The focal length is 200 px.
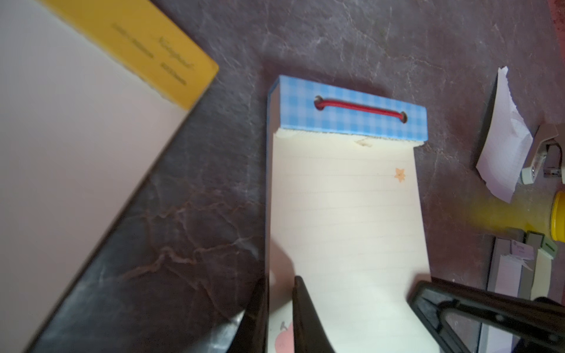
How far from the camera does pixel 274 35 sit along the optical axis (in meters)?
0.094

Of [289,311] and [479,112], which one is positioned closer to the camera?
[289,311]

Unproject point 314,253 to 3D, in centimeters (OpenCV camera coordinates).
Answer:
(1.7, 3.6, 9.7)

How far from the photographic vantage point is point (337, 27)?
0.113m

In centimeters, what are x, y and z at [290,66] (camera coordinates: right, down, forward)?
(0.5, -5.1, 10.0)

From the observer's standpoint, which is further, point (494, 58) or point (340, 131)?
point (494, 58)

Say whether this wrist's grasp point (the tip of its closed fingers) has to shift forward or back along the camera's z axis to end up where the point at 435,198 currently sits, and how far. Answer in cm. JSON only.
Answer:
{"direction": "forward", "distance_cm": 7.8}

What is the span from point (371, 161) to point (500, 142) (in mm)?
223

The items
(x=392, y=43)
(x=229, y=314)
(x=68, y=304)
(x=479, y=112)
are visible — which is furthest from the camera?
(x=479, y=112)

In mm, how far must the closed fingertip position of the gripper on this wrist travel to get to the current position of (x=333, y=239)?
34

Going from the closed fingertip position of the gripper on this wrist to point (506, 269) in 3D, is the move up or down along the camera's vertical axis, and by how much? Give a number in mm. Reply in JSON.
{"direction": "down", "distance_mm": 60}

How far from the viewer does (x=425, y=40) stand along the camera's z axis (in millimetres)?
155

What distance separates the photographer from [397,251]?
0.111m

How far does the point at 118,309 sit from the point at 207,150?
0.063 meters

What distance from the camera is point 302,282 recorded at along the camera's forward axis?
88mm

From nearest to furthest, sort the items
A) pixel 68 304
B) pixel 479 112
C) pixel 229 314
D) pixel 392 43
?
pixel 68 304 < pixel 229 314 < pixel 392 43 < pixel 479 112

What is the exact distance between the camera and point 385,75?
13.4 centimetres

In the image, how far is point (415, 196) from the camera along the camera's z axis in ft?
0.388

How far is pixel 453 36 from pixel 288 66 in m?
0.178

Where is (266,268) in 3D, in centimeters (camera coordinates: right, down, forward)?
(-0.6, 4.1, 9.3)

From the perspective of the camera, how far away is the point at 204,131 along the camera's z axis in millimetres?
81

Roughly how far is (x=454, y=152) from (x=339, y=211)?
0.161m

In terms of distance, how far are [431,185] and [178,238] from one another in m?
0.192

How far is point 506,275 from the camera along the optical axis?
0.248m

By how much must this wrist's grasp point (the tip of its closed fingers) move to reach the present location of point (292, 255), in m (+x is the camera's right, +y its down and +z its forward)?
(0.006, -0.015, -0.002)

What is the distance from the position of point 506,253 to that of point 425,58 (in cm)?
24.2

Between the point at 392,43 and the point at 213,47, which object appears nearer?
the point at 213,47
